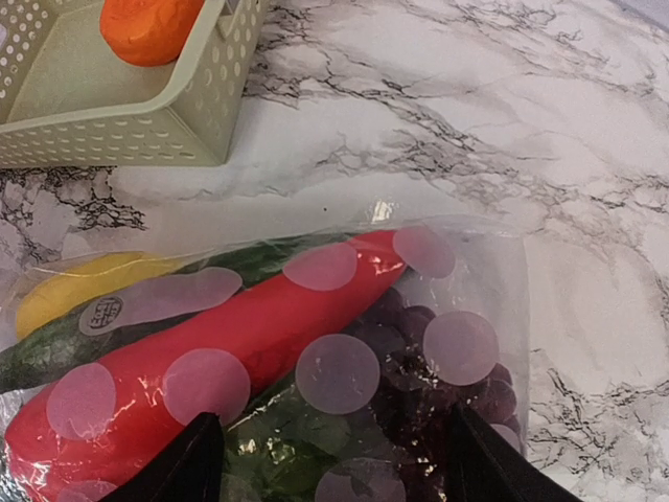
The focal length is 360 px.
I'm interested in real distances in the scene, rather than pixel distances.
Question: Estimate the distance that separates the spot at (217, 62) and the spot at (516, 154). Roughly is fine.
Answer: The spot at (217, 62) and the spot at (516, 154) are 18 centimeters apart.

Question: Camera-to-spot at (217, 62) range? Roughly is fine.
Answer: The scene depth at the spot at (217, 62) is 17 centimeters.

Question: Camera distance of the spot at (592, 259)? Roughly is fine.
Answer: The depth of the spot at (592, 259) is 17 centimeters.

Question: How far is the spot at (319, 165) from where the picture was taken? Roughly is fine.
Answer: Judging by eye, the spot at (319, 165) is 20 centimeters from the camera.

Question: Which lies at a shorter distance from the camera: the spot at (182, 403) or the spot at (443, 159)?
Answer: Between the spot at (182, 403) and the spot at (443, 159), the lens is nearest to the spot at (182, 403).

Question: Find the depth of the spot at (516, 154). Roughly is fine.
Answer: The spot at (516, 154) has a depth from the camera of 19 centimeters.

